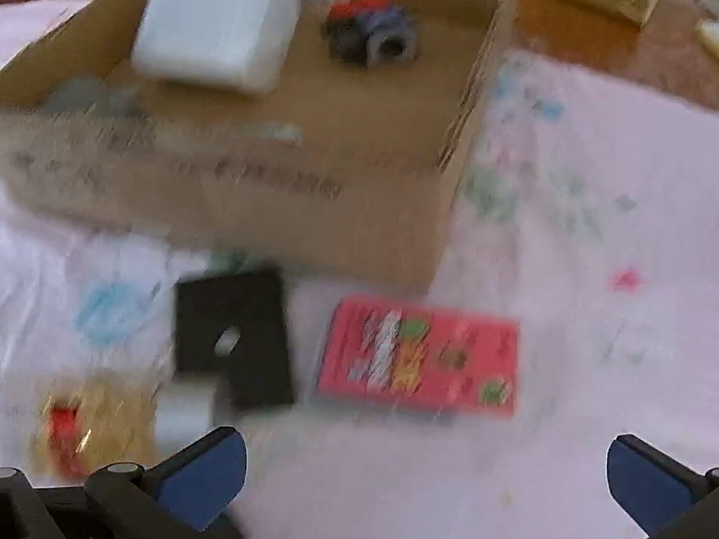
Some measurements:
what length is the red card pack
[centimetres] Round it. about 8 centimetres
